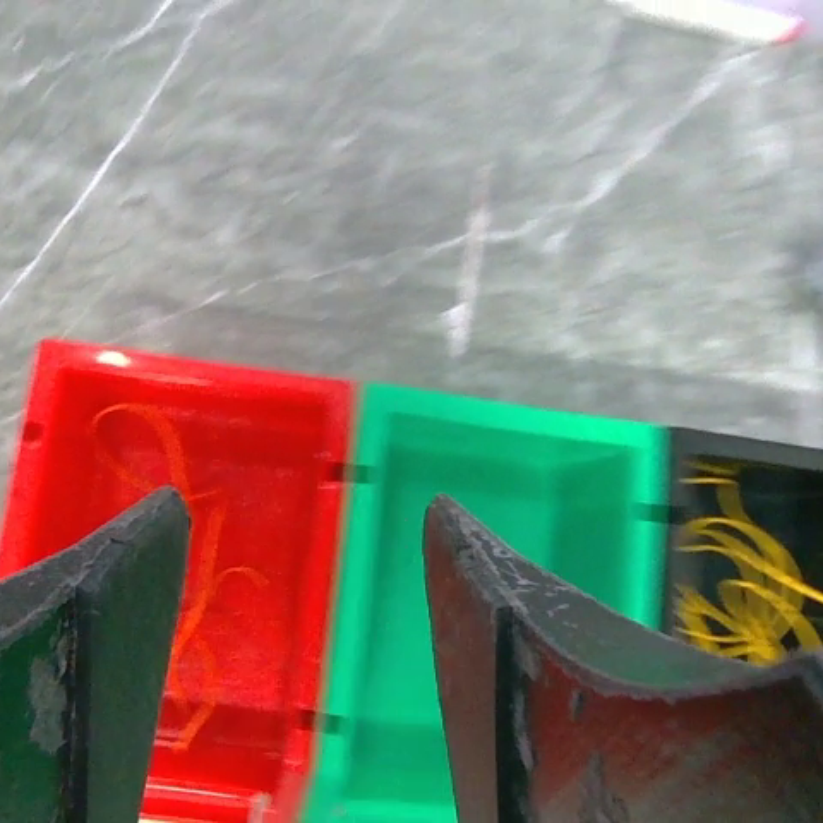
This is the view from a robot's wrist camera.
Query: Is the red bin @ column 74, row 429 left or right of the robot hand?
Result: left
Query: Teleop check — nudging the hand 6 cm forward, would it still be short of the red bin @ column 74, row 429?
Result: yes
